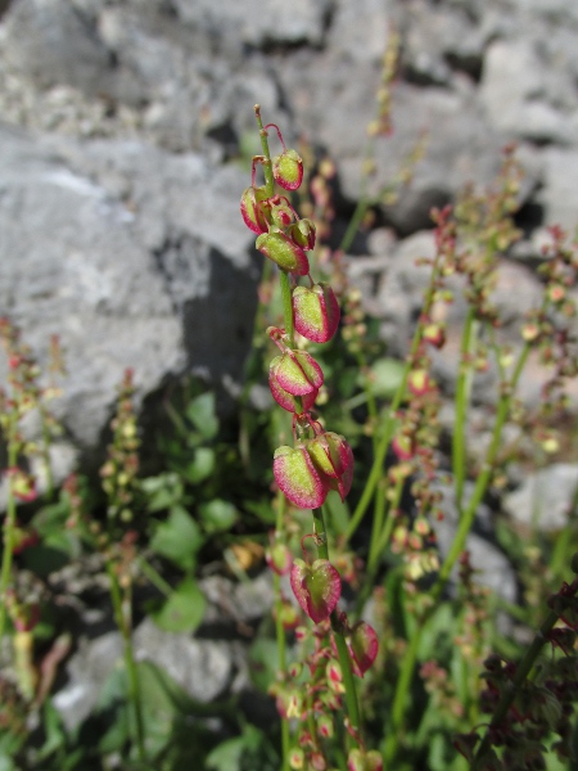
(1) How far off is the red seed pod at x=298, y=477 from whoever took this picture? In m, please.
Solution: 0.109m
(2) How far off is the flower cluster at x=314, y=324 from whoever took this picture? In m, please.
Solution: 0.108m
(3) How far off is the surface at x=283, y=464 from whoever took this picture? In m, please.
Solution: 0.109m
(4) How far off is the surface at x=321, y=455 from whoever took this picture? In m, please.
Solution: 0.109m
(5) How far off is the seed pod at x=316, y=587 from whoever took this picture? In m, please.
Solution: 0.111m
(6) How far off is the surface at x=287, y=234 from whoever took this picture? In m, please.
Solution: 0.107m
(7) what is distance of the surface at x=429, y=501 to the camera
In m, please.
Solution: 0.163m
